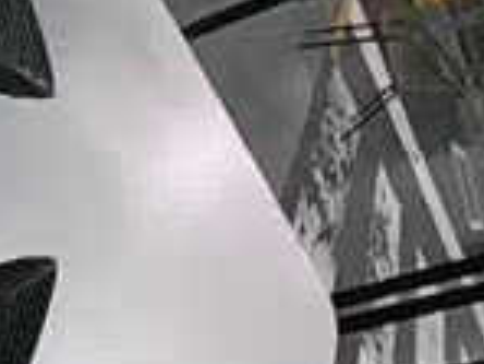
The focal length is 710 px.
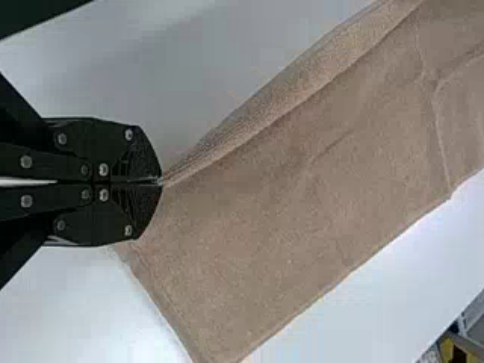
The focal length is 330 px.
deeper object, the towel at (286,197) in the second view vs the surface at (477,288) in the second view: surface at (477,288) in the second view
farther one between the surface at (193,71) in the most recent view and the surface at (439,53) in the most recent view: surface at (439,53) in the most recent view
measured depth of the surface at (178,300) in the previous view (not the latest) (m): 0.46
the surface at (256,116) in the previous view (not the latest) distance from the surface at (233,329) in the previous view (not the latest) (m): 2.37
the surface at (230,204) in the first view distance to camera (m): 0.56
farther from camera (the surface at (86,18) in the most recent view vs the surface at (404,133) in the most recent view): surface at (404,133) in the most recent view
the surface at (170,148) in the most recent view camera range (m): 0.29
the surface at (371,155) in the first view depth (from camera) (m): 4.27
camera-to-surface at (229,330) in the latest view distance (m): 0.35
